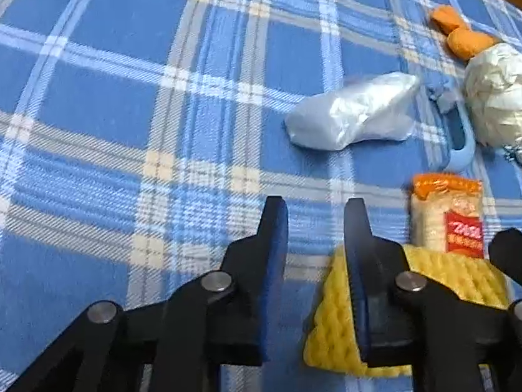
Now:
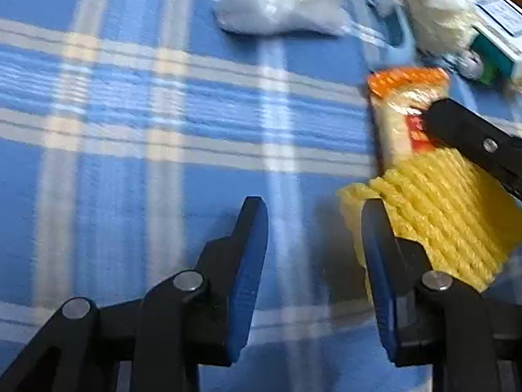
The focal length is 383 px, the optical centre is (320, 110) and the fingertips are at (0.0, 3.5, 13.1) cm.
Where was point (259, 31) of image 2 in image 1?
[330, 148]
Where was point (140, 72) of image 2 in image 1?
[216, 191]
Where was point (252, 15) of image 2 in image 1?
[323, 133]
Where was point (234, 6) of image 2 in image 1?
[305, 124]
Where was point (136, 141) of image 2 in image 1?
[216, 258]
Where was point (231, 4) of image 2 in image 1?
[302, 122]
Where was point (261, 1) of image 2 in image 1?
[331, 126]
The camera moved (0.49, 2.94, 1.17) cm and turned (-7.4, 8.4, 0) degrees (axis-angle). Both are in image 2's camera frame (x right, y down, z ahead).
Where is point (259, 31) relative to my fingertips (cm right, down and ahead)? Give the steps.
Match in image 1: (330, 148)
Lens distortion: small
Without the rotation = (330, 148) rotated by (7.4, -8.4, 0) degrees = (274, 98)
Parallax in y = 98 − 31 = 67 px
Pixels from centre = 98 − 110 = -12 px
Depth = (focal length × move down − pixels from centre × move ahead) / parallax = (383 × 2.94 − (-12) × 1.17) / 67 = (1126.02 − (-14.04)) / 67 = 1140.06 / 67 = 17.0 cm
Right of the camera = (x − centre x) × depth / focal length = (259 − 320) × 17.0 / 383 = -2.7 cm
Down from the camera = (y − centre y) × depth / focal length = (31 − 110) × 17.0 / 383 = -3.5 cm
Offset = (right, down, depth) − fingertips = (-2.7, -3.5, 17.0) − (0.0, 3.5, 13.1) = (-2.7, -7.0, 3.9) cm
Between the fingers? no
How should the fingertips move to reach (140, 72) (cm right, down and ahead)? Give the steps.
Match in image 1: (216, 191)
Lens distortion: too large to triangulate
Estimated depth ≈ 13.8 cm
Right of the camera ≈ -7.1 cm
Down from the camera ≈ -1.5 cm
Offset = (right, down, depth) − fingertips = (-7.1, -1.5, 13.8) − (0.0, 3.5, 13.1) = (-7.1, -5.0, 0.7) cm
Between the fingers? no
